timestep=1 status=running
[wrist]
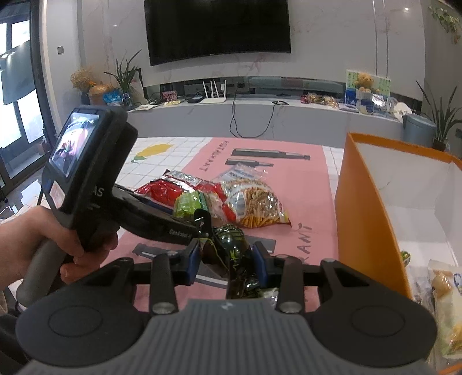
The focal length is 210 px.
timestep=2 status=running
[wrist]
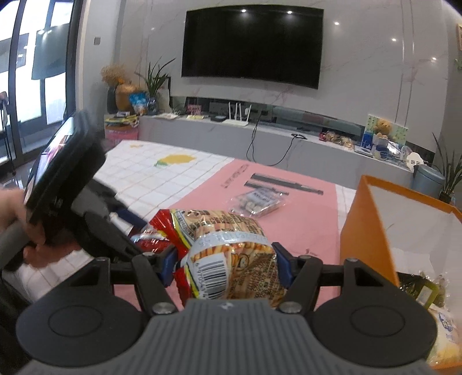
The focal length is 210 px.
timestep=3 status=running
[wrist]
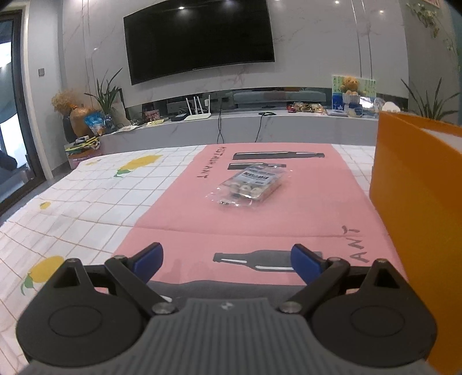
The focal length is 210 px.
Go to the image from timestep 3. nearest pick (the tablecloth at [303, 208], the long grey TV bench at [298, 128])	The tablecloth
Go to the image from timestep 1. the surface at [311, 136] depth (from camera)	1.38m
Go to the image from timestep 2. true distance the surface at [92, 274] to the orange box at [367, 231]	0.24m
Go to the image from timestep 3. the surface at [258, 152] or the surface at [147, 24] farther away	The surface at [147, 24]
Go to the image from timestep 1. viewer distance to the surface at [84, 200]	0.11m
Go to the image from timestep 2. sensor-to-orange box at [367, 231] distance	0.19m
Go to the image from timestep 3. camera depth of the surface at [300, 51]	1.25m
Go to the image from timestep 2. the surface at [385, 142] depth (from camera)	1.24m
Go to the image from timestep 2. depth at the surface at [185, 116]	1.84m
